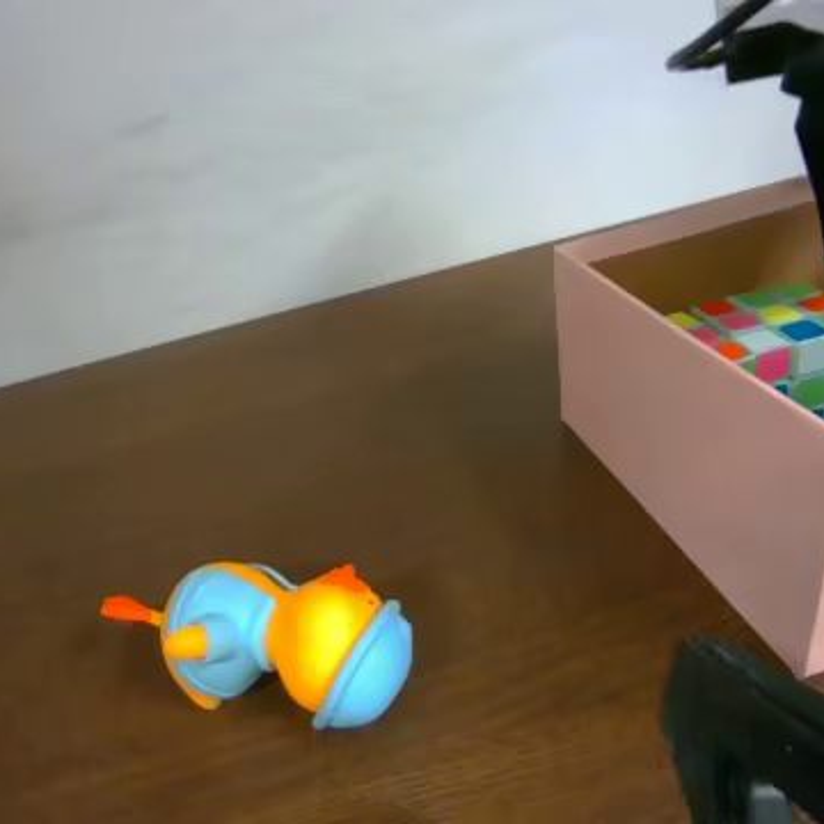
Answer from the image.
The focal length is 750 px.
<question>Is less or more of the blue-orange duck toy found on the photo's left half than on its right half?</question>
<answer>More</answer>
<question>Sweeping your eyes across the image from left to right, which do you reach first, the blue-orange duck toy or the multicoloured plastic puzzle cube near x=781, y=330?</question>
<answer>The blue-orange duck toy</answer>
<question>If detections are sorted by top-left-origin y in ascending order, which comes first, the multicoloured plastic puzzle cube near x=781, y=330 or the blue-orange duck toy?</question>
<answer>The multicoloured plastic puzzle cube</answer>
